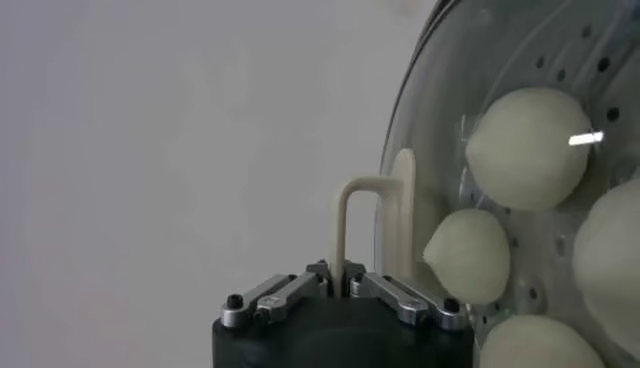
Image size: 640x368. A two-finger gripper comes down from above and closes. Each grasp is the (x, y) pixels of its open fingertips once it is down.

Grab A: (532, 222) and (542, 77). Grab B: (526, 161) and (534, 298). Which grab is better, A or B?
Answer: A

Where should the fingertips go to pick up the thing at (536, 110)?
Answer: [[520, 216], [535, 81]]

